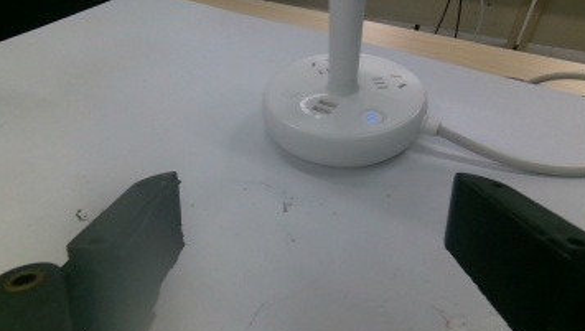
closest between the point at (552, 109) and the point at (292, 328): The point at (292, 328)
measured depth of the point at (457, 114): 278 mm
depth to the point at (353, 84): 247 mm
the point at (46, 48) camera range: 410 mm
the point at (346, 45) z distance from camera: 227 mm
the point at (201, 173) camera depth: 243 mm
the point at (353, 84) distance from the point at (292, 328): 160 mm
